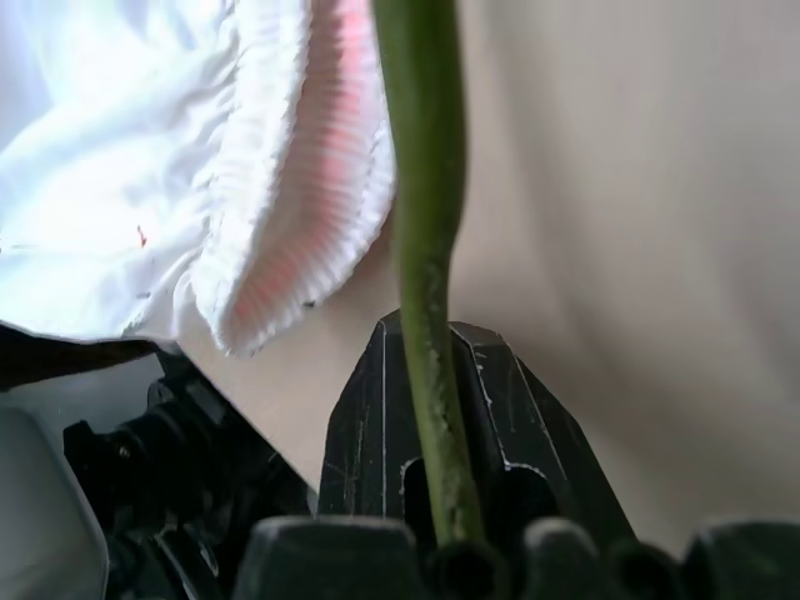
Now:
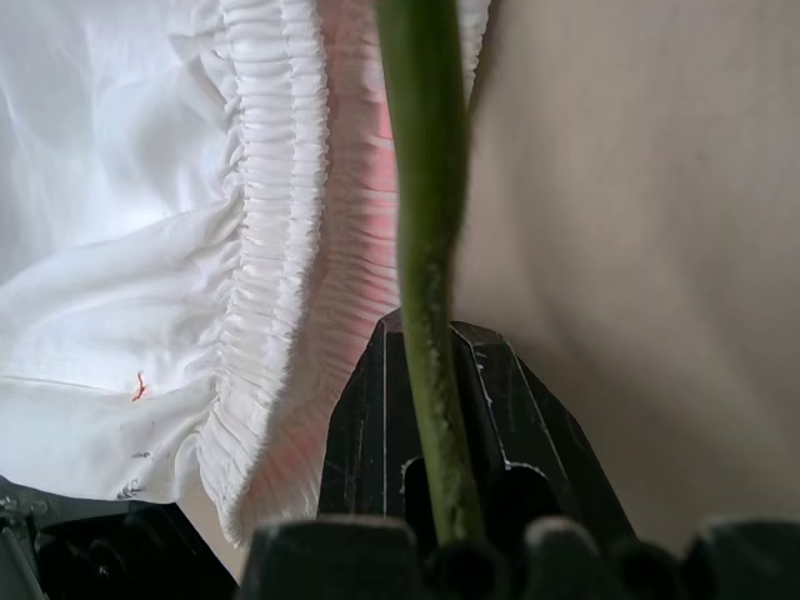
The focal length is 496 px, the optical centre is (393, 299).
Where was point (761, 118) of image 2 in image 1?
out of view
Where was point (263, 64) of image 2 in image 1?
out of view
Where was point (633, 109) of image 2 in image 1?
out of view
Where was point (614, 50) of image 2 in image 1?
out of view
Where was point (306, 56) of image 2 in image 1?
out of view
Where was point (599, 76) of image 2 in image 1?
out of view
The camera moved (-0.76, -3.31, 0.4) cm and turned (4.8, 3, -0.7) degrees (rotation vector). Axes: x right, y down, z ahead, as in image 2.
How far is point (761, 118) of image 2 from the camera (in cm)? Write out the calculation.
In image 1: out of view, so can't triangulate
Depth by eye ≈ 6.5 cm
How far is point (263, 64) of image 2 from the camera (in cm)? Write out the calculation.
In image 1: out of view, so can't triangulate
Depth by eye ≈ 9.1 cm
